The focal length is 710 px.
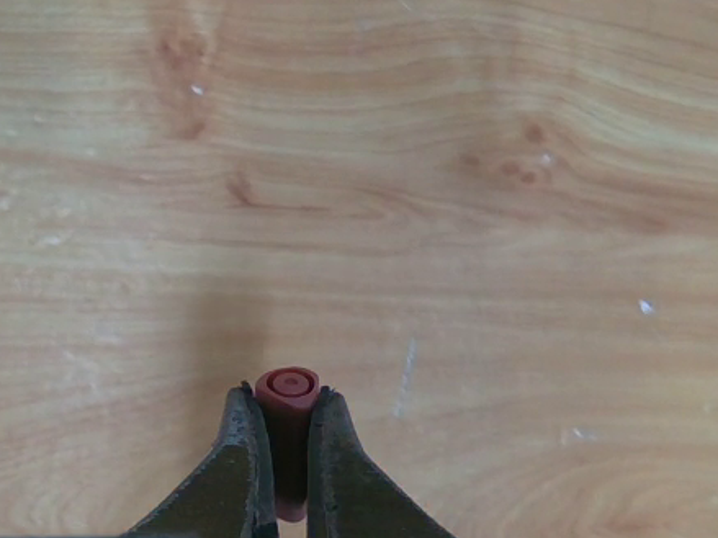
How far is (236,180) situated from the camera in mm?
179

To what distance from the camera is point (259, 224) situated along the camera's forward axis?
181mm

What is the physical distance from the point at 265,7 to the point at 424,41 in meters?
0.04

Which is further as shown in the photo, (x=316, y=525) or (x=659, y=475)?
(x=659, y=475)

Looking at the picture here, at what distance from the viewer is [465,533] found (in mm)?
199

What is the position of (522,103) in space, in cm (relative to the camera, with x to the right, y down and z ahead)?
(4.2, -4.3, 19.2)

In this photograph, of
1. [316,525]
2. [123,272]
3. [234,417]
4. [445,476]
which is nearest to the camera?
[316,525]

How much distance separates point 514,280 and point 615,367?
40 mm

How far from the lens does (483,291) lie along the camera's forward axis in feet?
0.64

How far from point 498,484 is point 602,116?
0.10 metres

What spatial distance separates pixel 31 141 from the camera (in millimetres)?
168

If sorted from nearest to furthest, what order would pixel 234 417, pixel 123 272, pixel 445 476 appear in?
1. pixel 234 417
2. pixel 123 272
3. pixel 445 476

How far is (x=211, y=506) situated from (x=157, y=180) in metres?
0.11

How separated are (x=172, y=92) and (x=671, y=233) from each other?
139 millimetres

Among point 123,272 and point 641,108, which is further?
point 641,108

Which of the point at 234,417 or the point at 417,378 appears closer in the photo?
the point at 234,417

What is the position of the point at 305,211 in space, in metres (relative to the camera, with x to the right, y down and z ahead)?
(-0.014, -0.014, 0.183)

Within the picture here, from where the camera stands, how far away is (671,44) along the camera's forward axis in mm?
199

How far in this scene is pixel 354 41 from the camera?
0.18 metres

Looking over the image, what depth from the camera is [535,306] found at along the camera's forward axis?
7.78 inches

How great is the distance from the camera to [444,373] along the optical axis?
194 millimetres

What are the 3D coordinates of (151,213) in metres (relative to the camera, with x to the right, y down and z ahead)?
(-0.052, -0.014, 0.175)

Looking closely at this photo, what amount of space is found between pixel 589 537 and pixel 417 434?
0.205ft
